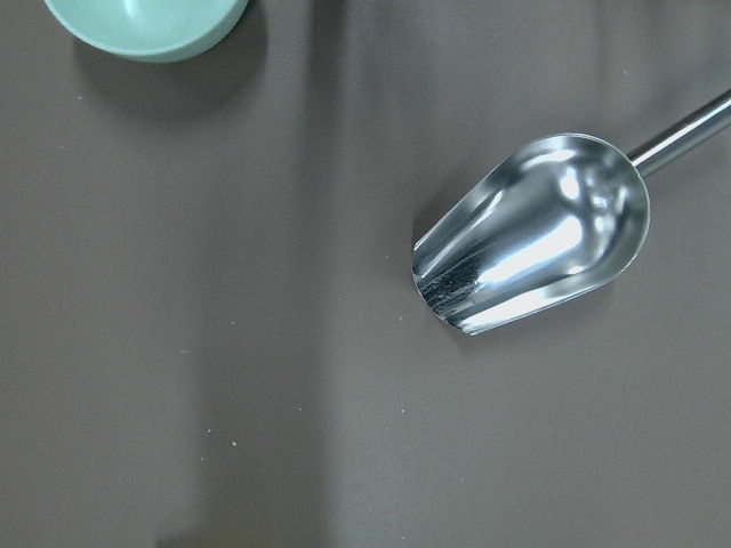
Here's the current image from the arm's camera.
1. Depth of the metal scoop @ (532, 234) from the viewer?
Around 33.6 cm.
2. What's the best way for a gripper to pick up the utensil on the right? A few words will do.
Grasp it by the handle.
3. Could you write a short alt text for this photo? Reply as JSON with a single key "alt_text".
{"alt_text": "Two kitchen items resting on a plain grey-brown surface, seen from above, with one partly cut off at the top left."}
4. I'd like the distance from the camera to the point at (680, 314).
The depth is 35.6 cm.
5. In this picture, how far from the camera is the point at (328, 259)?
Its depth is about 36.3 cm.
6. depth from camera for the point at (332, 186)
It's about 36.3 cm away.
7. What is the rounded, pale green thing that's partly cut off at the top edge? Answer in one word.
Bowl
